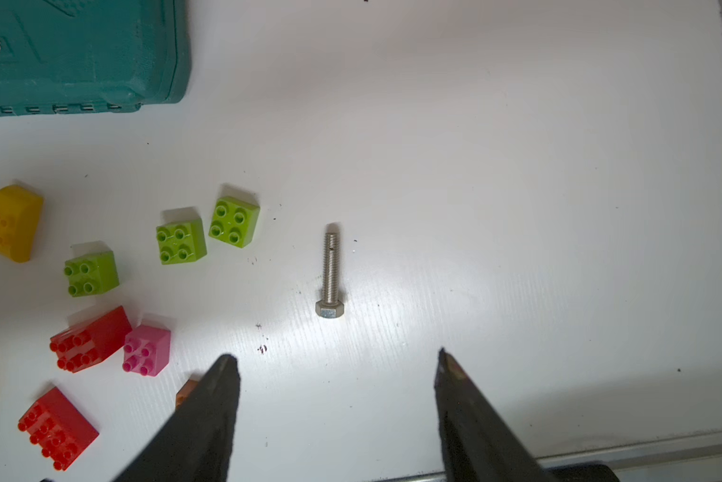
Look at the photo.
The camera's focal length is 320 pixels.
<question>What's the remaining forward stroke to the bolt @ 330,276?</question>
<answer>Roughly 152 mm</answer>
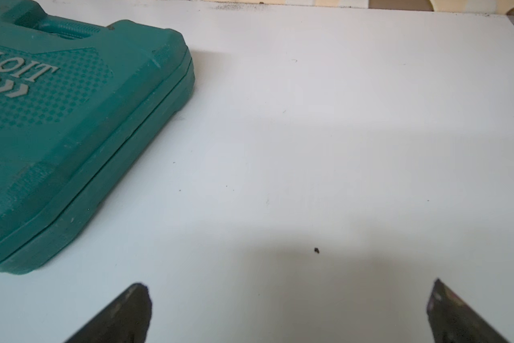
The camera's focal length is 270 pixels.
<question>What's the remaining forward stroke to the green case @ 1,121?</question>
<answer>Roughly 93 mm</answer>
